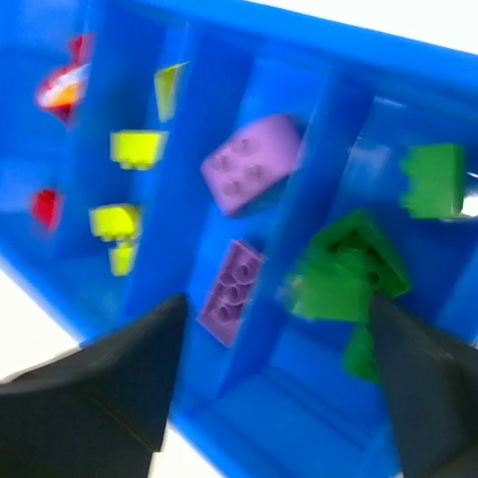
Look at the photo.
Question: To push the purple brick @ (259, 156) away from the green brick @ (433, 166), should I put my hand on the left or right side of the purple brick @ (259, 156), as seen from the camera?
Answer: right

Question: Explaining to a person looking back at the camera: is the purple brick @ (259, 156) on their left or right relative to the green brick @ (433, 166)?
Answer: right

